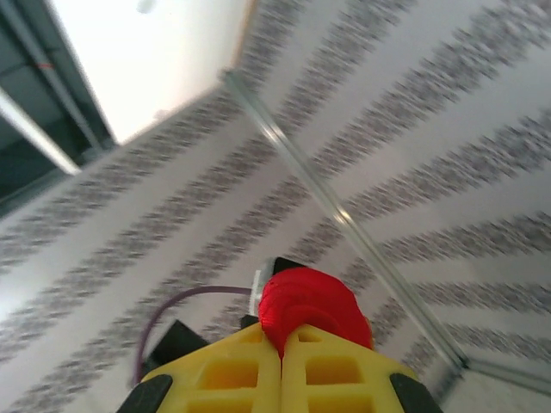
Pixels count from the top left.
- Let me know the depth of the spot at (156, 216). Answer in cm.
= 74.2
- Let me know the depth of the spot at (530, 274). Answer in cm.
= 55.3
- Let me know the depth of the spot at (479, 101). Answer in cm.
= 44.0
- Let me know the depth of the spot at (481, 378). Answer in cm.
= 77.2
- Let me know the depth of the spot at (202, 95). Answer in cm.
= 81.8
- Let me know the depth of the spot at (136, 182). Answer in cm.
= 73.9
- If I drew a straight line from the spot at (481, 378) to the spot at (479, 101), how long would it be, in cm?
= 65.9
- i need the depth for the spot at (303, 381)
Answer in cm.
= 6.2
